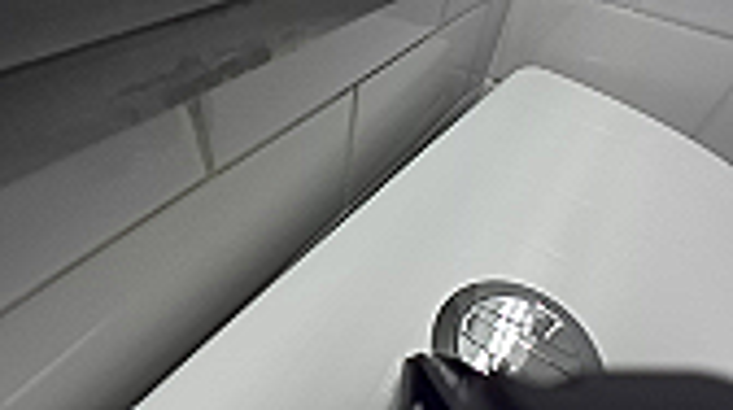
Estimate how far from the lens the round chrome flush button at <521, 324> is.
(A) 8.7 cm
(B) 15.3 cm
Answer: B
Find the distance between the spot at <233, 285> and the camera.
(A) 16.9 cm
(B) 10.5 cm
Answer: A
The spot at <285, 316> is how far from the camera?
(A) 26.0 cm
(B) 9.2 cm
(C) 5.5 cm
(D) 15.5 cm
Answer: D
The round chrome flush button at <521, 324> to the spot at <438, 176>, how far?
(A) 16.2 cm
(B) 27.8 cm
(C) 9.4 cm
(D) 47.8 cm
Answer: C
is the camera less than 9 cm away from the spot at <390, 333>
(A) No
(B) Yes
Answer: A
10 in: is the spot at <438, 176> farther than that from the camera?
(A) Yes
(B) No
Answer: B
